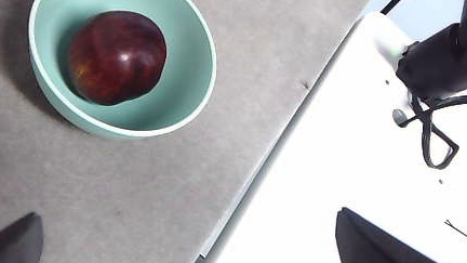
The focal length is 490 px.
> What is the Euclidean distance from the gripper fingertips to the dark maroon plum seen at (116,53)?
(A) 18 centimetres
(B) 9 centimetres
A
